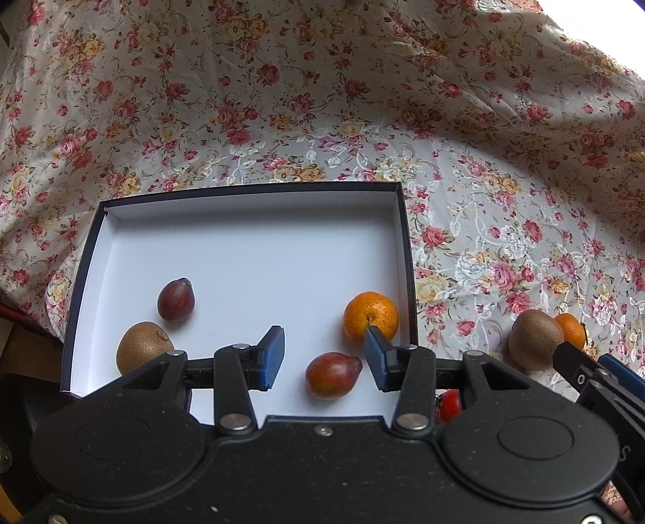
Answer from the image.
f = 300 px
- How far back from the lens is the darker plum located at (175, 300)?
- 9.1 inches
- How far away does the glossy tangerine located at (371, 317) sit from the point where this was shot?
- 8.4 inches
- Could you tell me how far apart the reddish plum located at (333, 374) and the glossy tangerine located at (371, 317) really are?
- 1.9 inches
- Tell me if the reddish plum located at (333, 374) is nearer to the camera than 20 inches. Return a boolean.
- true
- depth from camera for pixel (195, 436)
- 2.0 inches
